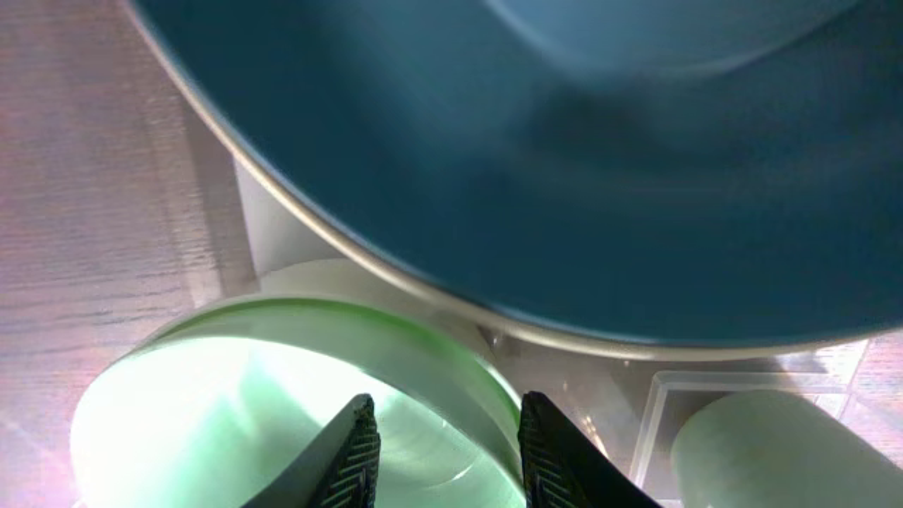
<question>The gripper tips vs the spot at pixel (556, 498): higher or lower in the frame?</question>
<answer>higher</answer>
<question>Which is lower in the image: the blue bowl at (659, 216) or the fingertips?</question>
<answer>the fingertips</answer>
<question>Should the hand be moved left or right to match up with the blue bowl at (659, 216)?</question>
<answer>right</answer>
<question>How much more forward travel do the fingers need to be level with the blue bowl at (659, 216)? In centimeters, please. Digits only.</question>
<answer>3.4</answer>
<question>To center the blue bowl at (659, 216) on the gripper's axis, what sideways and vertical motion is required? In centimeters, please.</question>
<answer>right: 5.2, up: 3.1</answer>
